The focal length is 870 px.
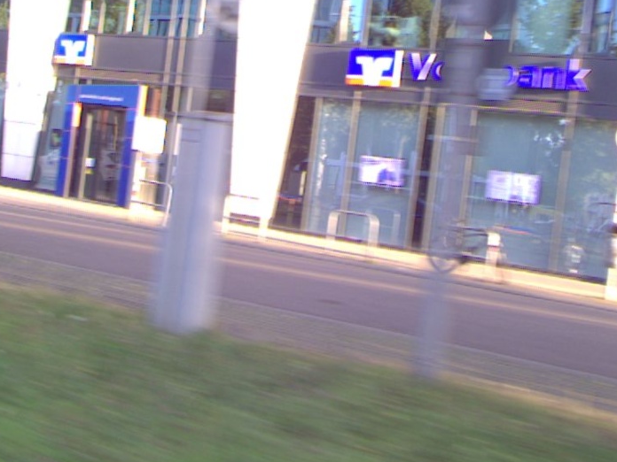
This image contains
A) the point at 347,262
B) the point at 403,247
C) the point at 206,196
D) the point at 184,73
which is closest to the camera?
the point at 206,196

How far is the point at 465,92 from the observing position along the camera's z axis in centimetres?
591

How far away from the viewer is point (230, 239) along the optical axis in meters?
17.5

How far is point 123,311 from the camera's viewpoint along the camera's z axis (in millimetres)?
7429

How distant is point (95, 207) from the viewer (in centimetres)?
2155

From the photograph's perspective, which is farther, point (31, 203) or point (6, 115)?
point (6, 115)

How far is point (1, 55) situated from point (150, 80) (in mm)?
5526

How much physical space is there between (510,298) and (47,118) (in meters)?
15.8

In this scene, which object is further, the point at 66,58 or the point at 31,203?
the point at 66,58

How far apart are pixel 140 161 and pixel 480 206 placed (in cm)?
841

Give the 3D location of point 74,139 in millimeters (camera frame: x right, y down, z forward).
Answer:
(-6364, -2409, 23526)

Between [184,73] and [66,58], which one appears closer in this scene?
[184,73]

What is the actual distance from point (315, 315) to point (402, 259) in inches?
312

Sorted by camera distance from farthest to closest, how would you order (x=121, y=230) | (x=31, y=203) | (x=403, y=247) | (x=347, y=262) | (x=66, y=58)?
(x=66, y=58) → (x=31, y=203) → (x=403, y=247) → (x=121, y=230) → (x=347, y=262)

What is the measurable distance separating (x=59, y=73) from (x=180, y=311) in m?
19.1

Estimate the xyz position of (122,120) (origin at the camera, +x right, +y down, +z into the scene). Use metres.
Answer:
(-5.49, -3.15, 25.63)

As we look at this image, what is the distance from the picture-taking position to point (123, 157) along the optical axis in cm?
2259

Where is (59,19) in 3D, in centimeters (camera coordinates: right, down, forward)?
(-699, -571, 2416)

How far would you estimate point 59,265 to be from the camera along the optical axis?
37.5 feet

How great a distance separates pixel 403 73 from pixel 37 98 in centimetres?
1089

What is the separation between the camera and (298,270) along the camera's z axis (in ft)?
45.8

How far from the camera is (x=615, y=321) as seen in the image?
1244 cm

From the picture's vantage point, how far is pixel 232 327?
7.53 m
